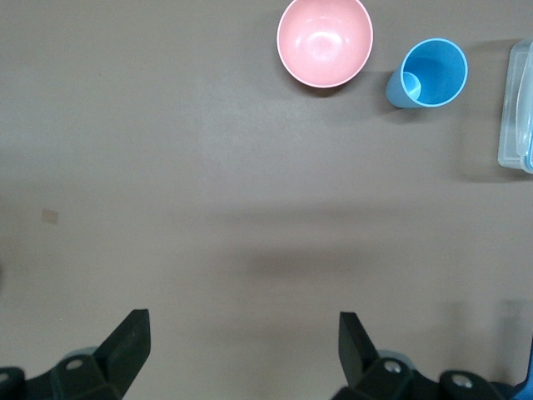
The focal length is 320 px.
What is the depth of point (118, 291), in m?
0.580
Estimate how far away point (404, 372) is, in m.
0.100
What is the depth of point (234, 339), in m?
0.583
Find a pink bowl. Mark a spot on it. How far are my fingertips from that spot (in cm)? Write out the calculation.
Where the fingertips would meet: pixel (247, 318), depth ≈ 16.4 cm
Pink bowl: pixel (325, 35), depth ≈ 49.0 cm
Forward = object depth − fingertip depth = 49.0 − 16.4 = 32.6 cm
Right of the fingertips ≈ 9.7 cm
Down from the fingertips ≈ -31.4 cm
Straight-line distance = √(forward² + right² + down²) = √(32.6² + 9.7² + (-31.4)²) = 46.3 cm
